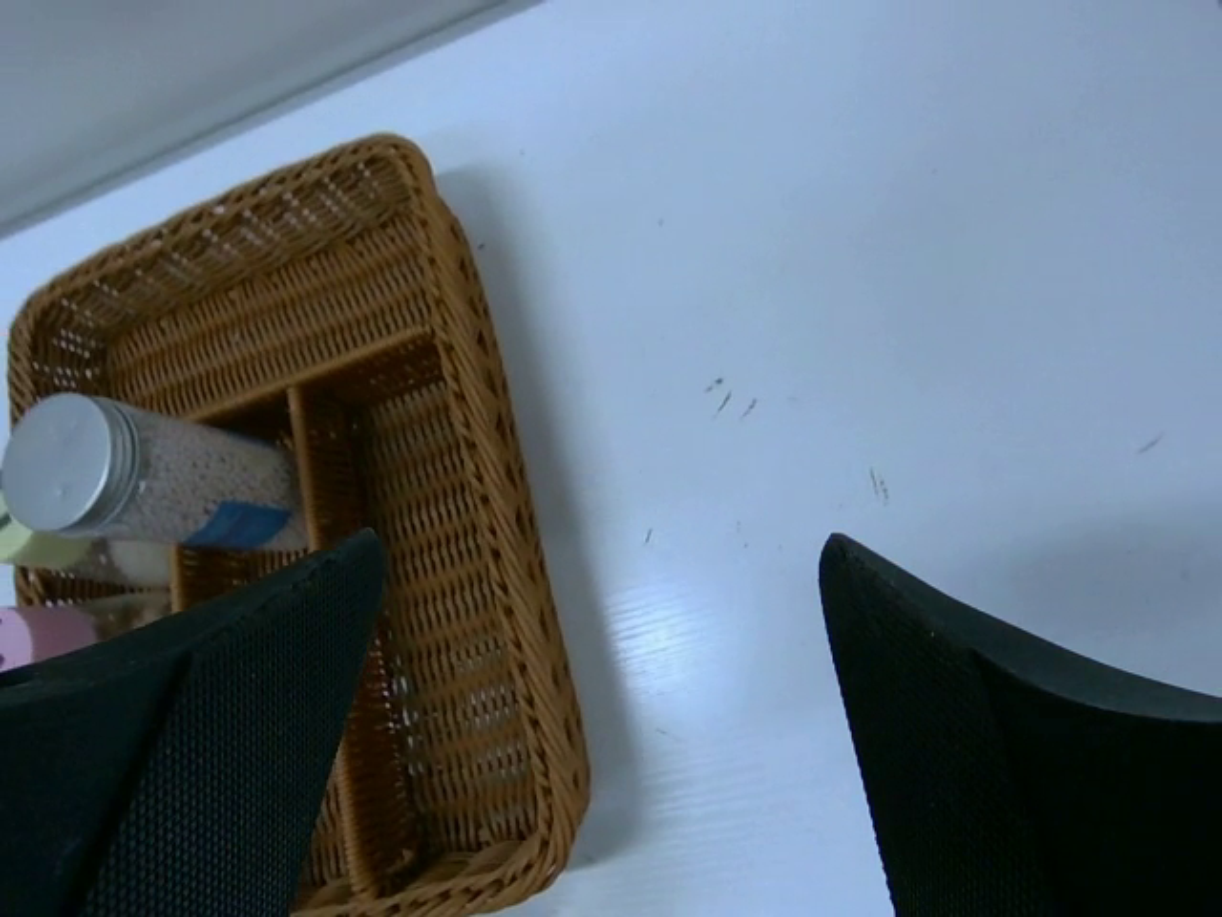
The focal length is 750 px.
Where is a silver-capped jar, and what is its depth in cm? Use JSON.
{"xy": [96, 467], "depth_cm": 29.6}
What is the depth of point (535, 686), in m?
0.33
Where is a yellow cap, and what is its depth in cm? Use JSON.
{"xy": [27, 549], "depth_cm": 35.2}
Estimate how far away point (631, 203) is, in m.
0.44
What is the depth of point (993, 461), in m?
0.36
